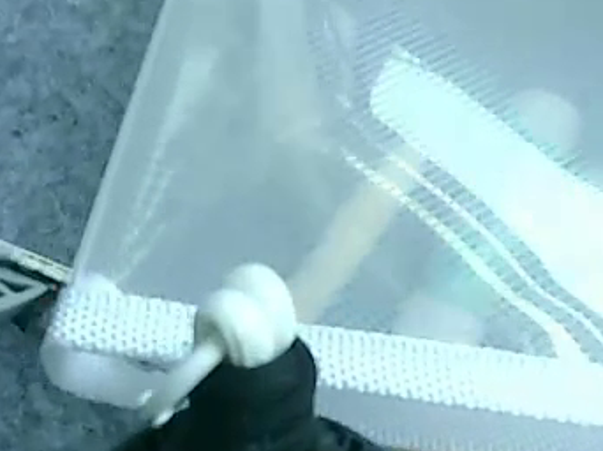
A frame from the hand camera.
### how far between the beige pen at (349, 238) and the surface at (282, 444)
3.4 inches

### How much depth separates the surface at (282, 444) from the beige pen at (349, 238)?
3.1 inches

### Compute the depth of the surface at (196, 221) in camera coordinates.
7.5 inches

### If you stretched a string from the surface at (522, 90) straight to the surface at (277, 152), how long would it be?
2.5 inches

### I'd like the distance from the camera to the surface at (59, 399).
7.2 inches

